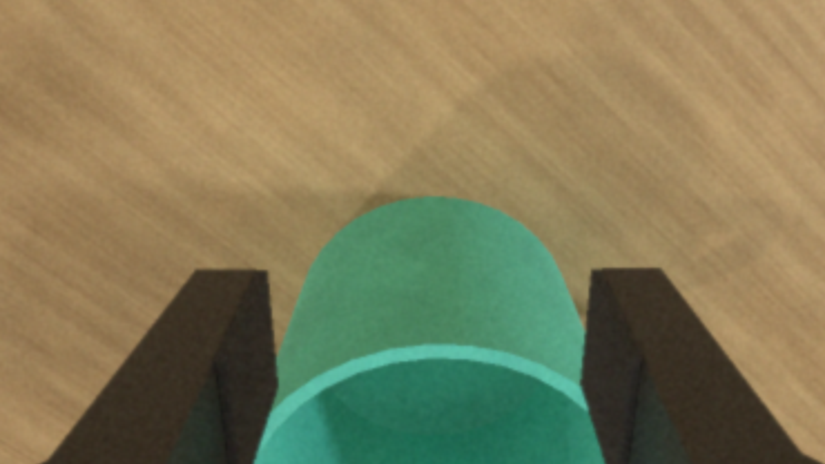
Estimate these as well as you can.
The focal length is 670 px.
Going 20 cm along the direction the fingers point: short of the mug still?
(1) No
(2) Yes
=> 1
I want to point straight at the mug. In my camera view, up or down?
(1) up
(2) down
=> 2
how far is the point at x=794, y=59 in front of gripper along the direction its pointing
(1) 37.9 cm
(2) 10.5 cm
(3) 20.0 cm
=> 2
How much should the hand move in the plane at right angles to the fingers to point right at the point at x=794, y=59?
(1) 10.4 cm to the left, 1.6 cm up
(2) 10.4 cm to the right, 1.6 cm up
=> 2
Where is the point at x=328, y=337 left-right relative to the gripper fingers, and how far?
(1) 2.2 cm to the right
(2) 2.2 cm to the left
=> 2
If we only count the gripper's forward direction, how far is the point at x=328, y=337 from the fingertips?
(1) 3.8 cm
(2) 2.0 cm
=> 1
